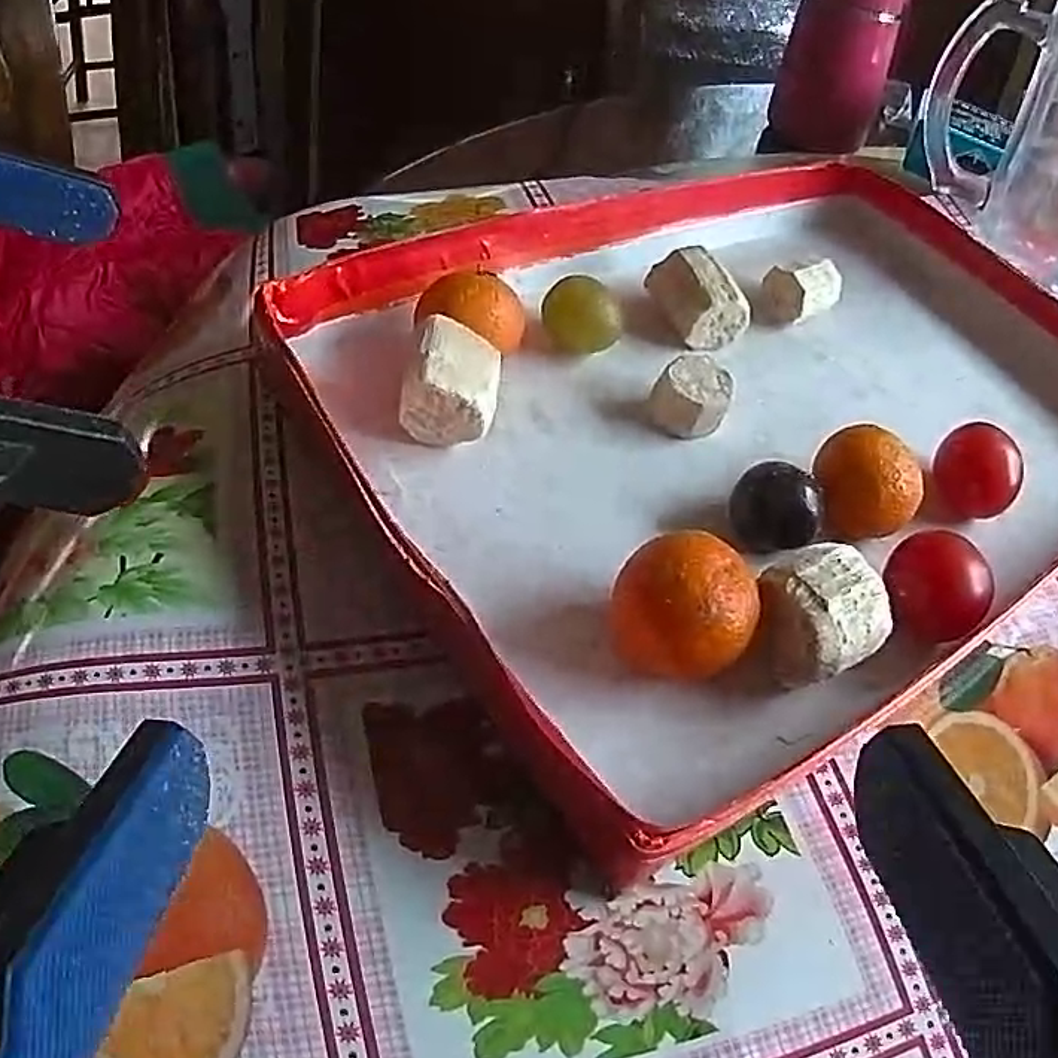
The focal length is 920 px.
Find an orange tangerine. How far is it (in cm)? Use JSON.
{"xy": [473, 298], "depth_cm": 28.0}
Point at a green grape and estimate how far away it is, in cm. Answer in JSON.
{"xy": [580, 312], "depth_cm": 30.2}
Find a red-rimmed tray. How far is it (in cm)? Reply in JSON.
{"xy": [514, 534], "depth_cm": 25.4}
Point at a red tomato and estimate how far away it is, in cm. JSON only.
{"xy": [936, 581], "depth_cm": 22.7}
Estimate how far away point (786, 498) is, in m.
0.250
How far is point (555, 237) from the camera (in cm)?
33.1
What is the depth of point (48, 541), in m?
0.241
